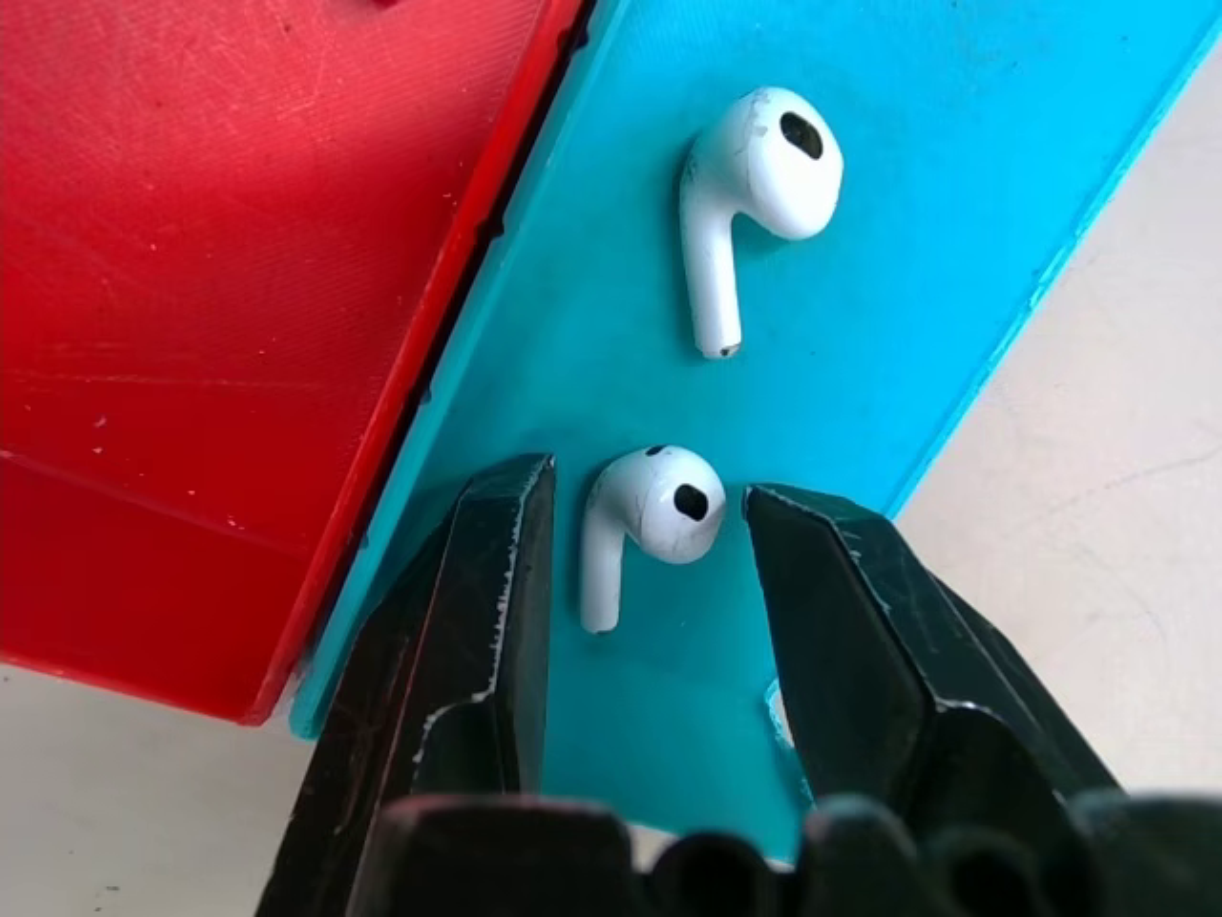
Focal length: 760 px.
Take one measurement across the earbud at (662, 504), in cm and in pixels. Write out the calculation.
Real span ≈ 2.3 cm
Endpoints: (581, 571), (710, 466)
Span in pixels = √((710 - 581)² + (571 - 466)²) = 166 px
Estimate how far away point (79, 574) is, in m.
0.08
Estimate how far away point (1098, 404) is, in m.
0.12
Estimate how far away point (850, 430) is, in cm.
10.6
